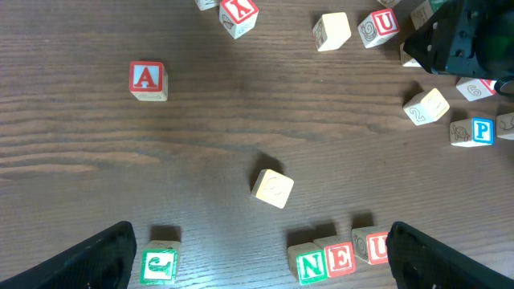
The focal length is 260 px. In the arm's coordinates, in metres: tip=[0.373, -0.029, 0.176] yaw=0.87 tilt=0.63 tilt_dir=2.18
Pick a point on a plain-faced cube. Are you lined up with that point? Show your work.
Plain-faced cube: at (427, 107)
Going straight down, the gripper lands at: (223, 202)
Offset right in the picture ~ 0.228 m
Offset up in the picture ~ 0.110 m
Picture right, in the arm's axes = (cos(yaw), sin(yaw)) = (cos(0.87), sin(0.87)) = (0.645, 0.764)
Picture up, in the arm's axes = (-sin(yaw), cos(yaw)) = (-0.764, 0.645)
Move = offset right * picture right + offset up * picture up = 0.228 * (0.645, 0.764) + 0.110 * (-0.764, 0.645) = (0.063, 0.245) m
Target = tip + move = (0.373, -0.029) + (0.063, 0.245) = (0.436, 0.216) m
Distance to move = sqrt(0.063**2 + 0.245**2) = 0.253 m
Lined up (within 0.02 m)? 0.253 >= 0.02, so no
